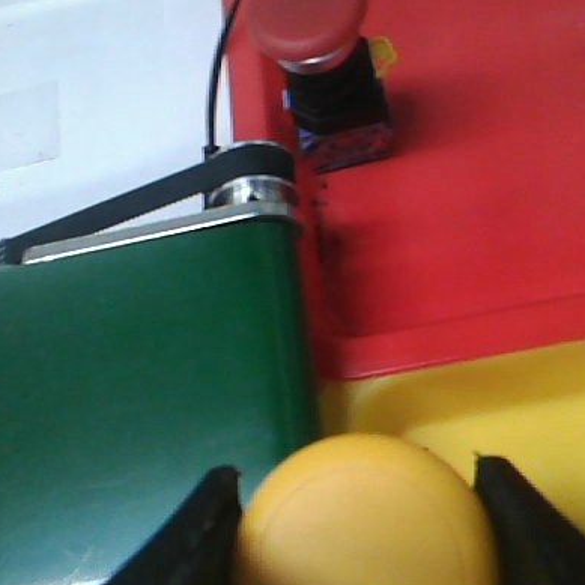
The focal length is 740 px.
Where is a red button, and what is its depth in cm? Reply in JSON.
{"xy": [304, 15], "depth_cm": 23.1}
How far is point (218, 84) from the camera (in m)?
0.312
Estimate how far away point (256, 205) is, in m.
0.217
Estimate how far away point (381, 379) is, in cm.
23.2
